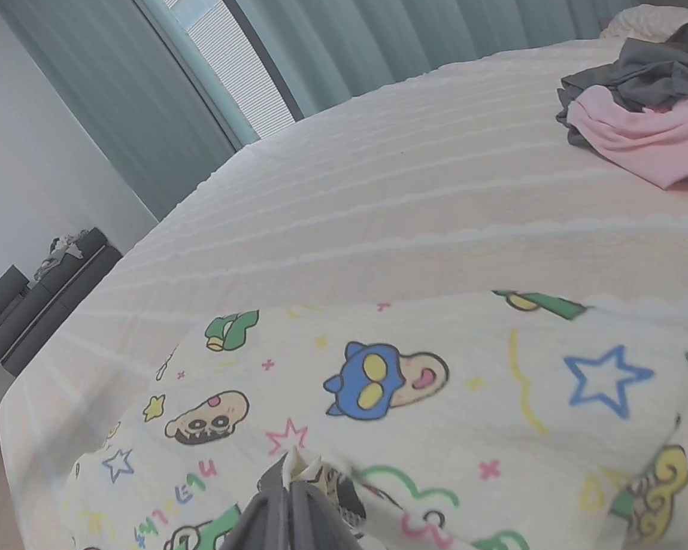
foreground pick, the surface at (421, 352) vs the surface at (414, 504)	surface at (414, 504)
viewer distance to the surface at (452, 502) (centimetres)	9
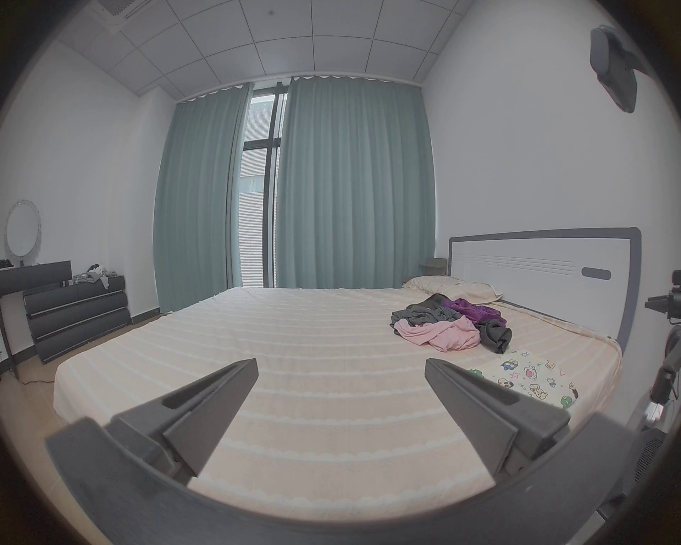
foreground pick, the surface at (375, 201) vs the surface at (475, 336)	surface at (475, 336)
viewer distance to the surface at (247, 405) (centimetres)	31
